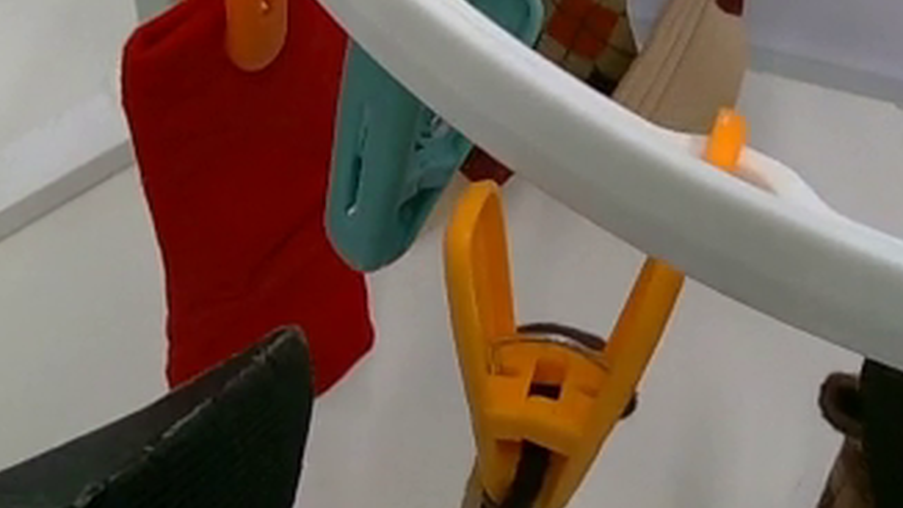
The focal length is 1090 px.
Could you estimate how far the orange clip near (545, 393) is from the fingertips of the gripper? approximately 0.008m
